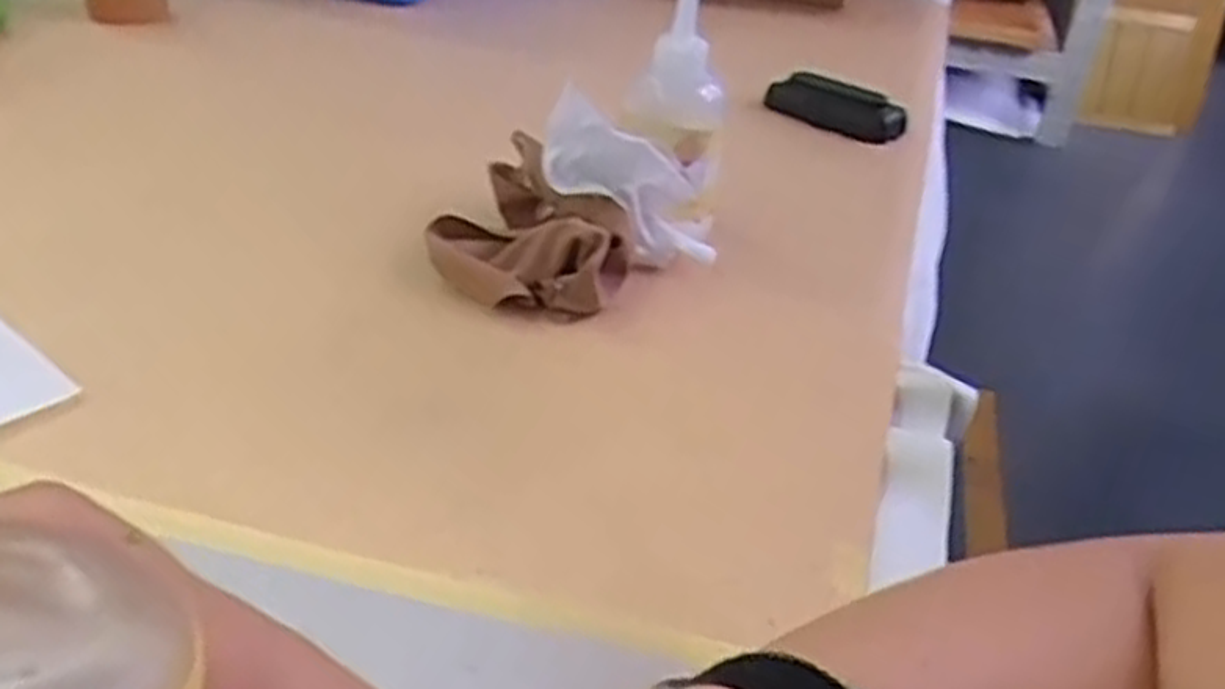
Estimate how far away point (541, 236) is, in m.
0.552
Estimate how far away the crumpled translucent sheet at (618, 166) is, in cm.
59.2
